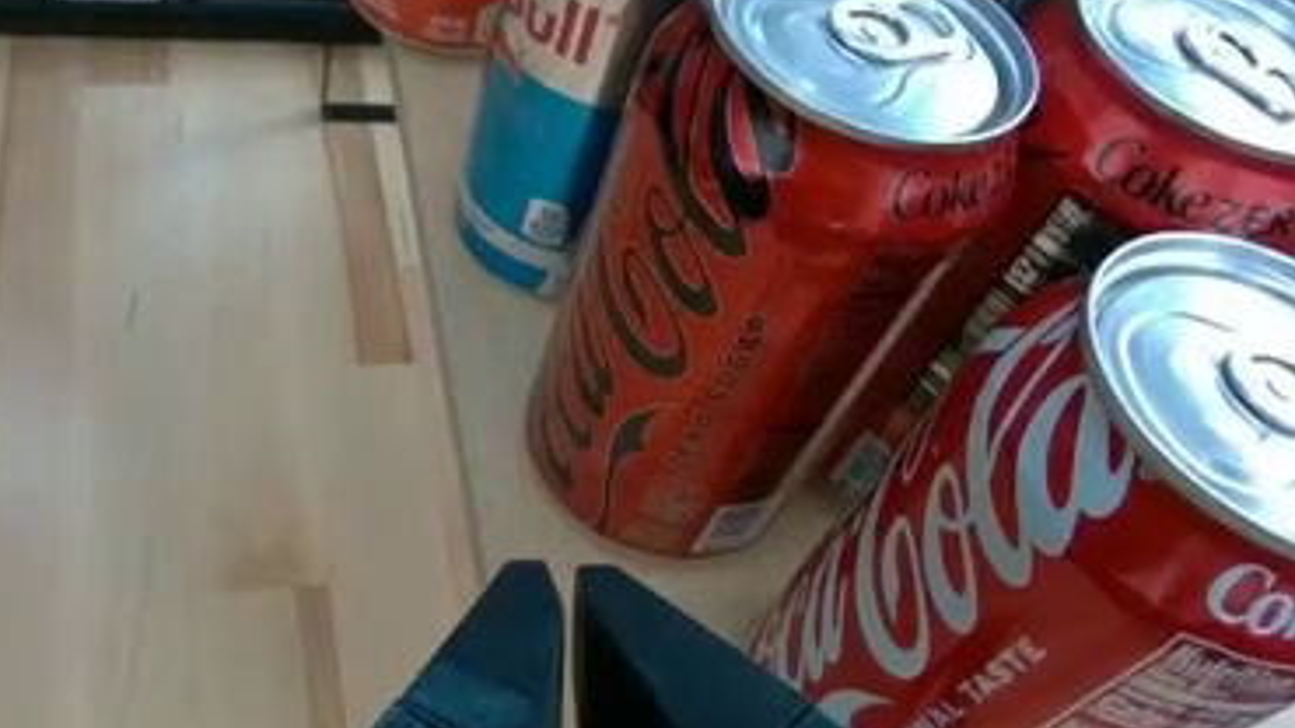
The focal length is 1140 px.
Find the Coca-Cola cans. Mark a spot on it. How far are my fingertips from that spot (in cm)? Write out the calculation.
Where the fingertips would meet: at (590, 618), depth ~ 10.9 cm
Coca-Cola cans: at (803, 225), depth ~ 17.2 cm
Forward = object depth - fingertip depth = 17.2 - 10.9 = 6.3 cm
Right of the fingertips ~ 3.8 cm
Down from the fingertips ~ -4.9 cm
Total distance = sqrt(forward**2 + right**2 + down**2) = sqrt(6.3**2 + 3.8**2 + (-4.9)**2) = 8.8 cm
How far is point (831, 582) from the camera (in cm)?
19.8
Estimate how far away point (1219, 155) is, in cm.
18.1
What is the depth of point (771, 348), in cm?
19.2
